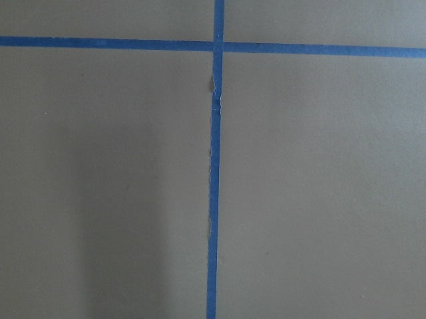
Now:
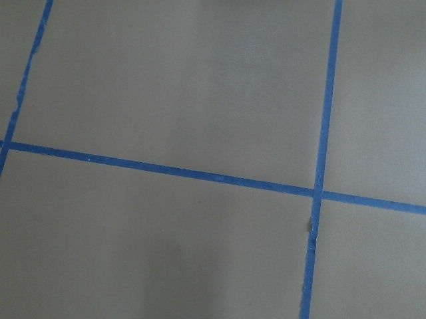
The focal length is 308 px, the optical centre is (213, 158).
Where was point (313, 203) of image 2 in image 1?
[213, 58]
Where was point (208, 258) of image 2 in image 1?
[102, 136]
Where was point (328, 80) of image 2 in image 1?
out of view
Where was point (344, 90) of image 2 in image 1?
out of view
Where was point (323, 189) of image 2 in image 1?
[224, 40]
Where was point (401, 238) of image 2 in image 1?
[312, 84]
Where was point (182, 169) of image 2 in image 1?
[54, 38]
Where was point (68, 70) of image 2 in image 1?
out of view
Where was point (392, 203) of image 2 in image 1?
[302, 46]
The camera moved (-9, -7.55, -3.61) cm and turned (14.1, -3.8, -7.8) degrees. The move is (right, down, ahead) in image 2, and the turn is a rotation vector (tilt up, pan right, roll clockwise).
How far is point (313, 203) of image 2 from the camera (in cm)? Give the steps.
Match in image 1: (213, 58)
Lens distortion: small
Corrected for the turn = (213, 58) rotated by (-14.1, 3.8, 7.8) degrees = (241, 139)
Parallax in x = 241 - 313 = -72 px
Pixels from centre = 241 - 213 = 28 px
Depth = (focal length * move right - pixels from centre * move ahead) / parallax = (308 * (-9) - 28 * (-3.61)) / (-72) = (-2772 - (-101.08)) / (-72) = -2670.92 / (-72) = 37.1 cm
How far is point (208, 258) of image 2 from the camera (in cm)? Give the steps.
Match in image 1: (102, 136)
Lens distortion: small
Corrected for the turn = (102, 136) rotated by (-14.1, 3.8, 7.8) degrees = (123, 198)
Parallax in x = 123 - 208 = -85 px
Pixels from centre = 123 - 213 = -90 px
Depth = (focal length * move right - pixels from centre * move ahead) / parallax = (308 * (-9) - (-90) * (-3.61)) / (-85) = (-2772 - 324.9) / (-85) = -3096.9 / (-85) = 36.4 cm
